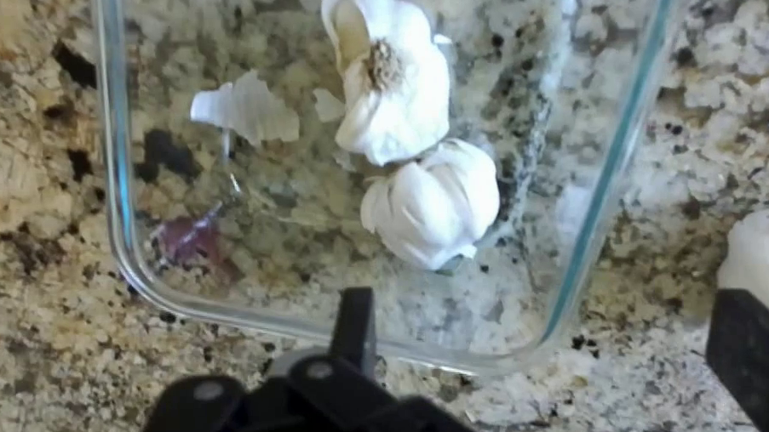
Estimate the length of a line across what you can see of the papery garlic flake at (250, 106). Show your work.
Actual span: about 3.5 cm
Edges: (212, 91), (298, 127)
Span in pixels = sqrt((298 - 212)^2 + (127 - 91)^2) = 93 px
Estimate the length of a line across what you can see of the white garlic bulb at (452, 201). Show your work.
Actual span: about 4.9 cm
Edges: (383, 243), (495, 176)
Span in pixels = sqrt((495 - 383)^2 + (243 - 176)^2) = 131 px
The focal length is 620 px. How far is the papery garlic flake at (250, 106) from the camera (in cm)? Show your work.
Distance = focal length * actual span / span in pixels = 620 * 3.5 / 93 = 23.3 cm
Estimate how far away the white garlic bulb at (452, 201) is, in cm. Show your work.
Distance = focal length * actual span / span in pixels = 620 * 4.9 / 131 = 23.2 cm
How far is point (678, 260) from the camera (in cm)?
27.0
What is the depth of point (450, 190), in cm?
22.1
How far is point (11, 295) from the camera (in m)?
0.313
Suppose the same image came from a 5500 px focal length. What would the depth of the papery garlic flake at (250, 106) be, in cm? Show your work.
Distance = focal length * actual span / span in pixels = 5500 * 3.5 / 93 = 207.0 cm
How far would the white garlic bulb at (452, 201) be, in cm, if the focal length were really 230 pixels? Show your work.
Distance = focal length * actual span / span in pixels = 230 * 4.9 / 131 = 8.6 cm
